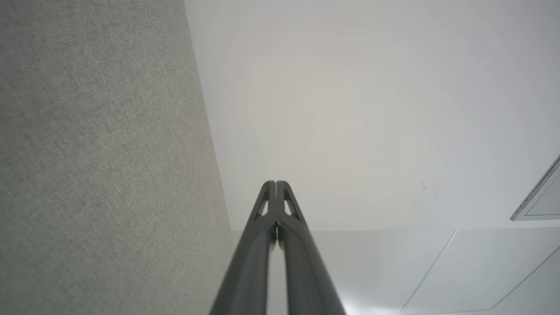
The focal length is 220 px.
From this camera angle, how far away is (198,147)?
0.338 m

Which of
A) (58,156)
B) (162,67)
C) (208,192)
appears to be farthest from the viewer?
(208,192)

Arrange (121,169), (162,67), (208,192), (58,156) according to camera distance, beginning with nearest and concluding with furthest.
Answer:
(58,156), (121,169), (162,67), (208,192)

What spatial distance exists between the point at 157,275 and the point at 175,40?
0.926ft

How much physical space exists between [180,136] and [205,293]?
0.271 metres

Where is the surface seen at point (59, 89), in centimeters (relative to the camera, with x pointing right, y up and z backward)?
(-13.8, 3.7, -12.6)

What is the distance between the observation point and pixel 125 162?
0.582 feet

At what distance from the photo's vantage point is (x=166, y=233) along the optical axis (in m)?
0.235

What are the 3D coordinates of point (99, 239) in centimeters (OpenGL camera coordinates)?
(-13.3, -6.7, -15.0)

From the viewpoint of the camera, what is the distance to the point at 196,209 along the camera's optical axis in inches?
12.55

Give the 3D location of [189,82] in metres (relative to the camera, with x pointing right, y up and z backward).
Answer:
(-0.135, 0.098, -0.315)

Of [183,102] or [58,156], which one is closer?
[58,156]

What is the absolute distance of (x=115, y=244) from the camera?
16.5cm

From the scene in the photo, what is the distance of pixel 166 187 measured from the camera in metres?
0.237

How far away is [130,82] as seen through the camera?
0.187m

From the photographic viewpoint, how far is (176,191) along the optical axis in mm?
258

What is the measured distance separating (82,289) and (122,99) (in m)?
0.145

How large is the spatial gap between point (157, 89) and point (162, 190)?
111mm

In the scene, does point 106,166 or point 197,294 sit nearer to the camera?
point 106,166

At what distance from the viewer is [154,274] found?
213 millimetres

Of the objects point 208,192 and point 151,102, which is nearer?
point 151,102

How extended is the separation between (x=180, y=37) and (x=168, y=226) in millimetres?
251
